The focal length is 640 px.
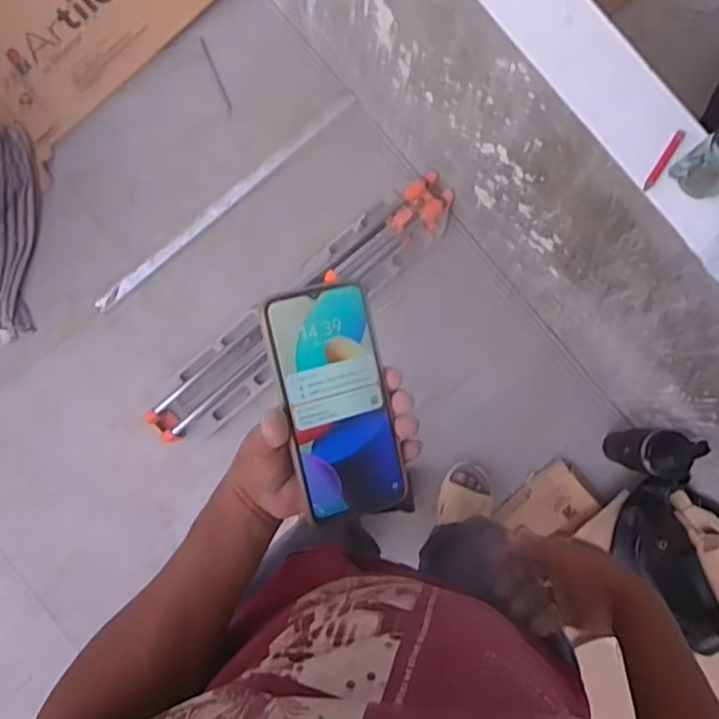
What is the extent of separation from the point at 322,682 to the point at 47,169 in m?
1.32

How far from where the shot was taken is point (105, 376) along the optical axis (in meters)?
1.31

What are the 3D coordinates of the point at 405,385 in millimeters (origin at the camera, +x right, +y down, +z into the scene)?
(100, 56, 1376)

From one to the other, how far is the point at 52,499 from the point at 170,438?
260 millimetres

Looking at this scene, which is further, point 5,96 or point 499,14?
point 5,96

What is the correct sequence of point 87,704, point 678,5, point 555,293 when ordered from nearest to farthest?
point 87,704 < point 555,293 < point 678,5

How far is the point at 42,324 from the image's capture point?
130.6cm

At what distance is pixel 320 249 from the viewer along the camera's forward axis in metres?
1.36

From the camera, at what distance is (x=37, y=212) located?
133.0 centimetres

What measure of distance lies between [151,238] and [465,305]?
677 mm

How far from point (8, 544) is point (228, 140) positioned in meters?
0.92

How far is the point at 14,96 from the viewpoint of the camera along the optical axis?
1347 millimetres

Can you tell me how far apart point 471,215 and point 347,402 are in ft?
3.13

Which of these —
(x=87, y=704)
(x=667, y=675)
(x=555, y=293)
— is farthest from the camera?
(x=555, y=293)

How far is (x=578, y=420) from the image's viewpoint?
4.371 ft

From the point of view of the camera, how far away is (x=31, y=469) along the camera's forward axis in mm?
1262

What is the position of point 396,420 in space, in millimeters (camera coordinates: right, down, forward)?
(26, 43, 457)

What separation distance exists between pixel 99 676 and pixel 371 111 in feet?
3.91

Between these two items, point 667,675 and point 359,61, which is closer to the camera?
point 667,675

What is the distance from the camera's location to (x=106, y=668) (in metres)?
0.43

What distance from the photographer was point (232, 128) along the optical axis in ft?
4.46

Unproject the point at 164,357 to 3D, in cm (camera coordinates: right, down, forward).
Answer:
(-40.2, -0.4, 132.2)

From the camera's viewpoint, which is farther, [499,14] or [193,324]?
[193,324]
